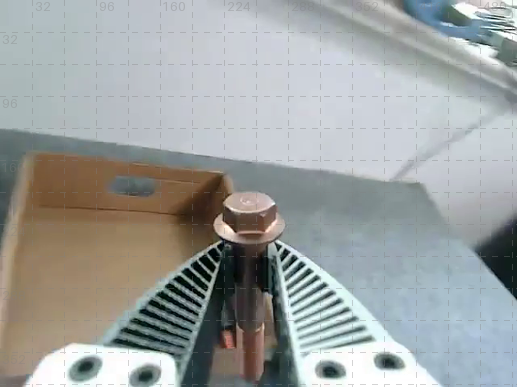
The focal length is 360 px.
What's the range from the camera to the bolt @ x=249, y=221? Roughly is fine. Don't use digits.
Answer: one hundred fourteen millimetres
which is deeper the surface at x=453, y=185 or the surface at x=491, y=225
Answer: the surface at x=491, y=225
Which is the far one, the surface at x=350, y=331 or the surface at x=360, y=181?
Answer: the surface at x=360, y=181
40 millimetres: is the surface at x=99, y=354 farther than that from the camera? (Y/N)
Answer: Y
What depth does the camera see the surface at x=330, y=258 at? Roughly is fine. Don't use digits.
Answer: four hundred sixty-nine millimetres
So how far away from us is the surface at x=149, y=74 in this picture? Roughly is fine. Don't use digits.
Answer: four hundred twelve millimetres
